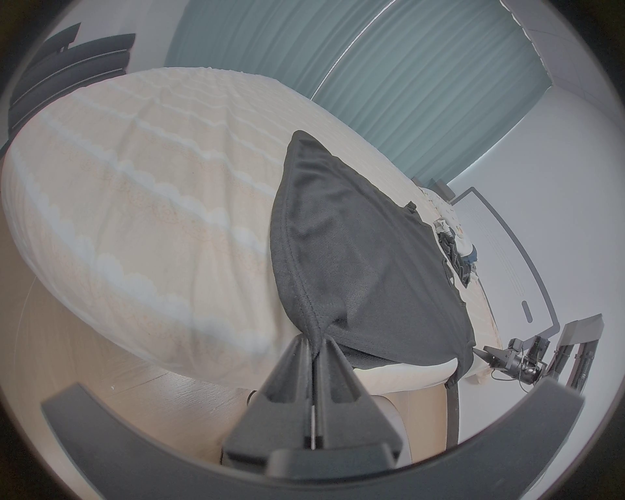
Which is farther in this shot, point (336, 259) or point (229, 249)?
point (336, 259)

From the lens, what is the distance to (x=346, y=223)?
22.1 cm

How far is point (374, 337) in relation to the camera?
0.147 meters

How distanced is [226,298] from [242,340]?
0.031 m

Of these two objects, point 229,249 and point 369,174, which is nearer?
point 229,249

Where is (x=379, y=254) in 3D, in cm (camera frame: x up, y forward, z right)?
(-0.6, 22.7, 9.5)

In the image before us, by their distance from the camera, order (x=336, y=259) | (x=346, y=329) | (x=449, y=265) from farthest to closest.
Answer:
1. (x=449, y=265)
2. (x=336, y=259)
3. (x=346, y=329)

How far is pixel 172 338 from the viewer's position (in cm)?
8.1

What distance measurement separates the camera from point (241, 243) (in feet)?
0.433

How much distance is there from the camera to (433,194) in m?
1.312

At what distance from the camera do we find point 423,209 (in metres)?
0.755

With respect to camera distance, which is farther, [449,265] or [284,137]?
[449,265]

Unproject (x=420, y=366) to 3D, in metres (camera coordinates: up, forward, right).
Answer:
(-0.157, 0.177, 0.146)

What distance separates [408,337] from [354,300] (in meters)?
0.100

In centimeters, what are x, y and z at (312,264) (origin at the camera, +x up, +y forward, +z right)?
(-1.3, 15.2, 0.0)

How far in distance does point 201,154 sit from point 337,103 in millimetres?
1618

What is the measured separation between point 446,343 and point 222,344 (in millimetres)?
338

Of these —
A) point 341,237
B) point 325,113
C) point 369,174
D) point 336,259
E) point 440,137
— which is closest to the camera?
point 336,259

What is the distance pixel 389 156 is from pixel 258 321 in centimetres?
191.8

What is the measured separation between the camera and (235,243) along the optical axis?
12.8cm

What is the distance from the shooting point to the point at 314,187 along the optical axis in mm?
229

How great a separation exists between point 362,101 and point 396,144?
53.7 cm

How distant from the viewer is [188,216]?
0.374ft
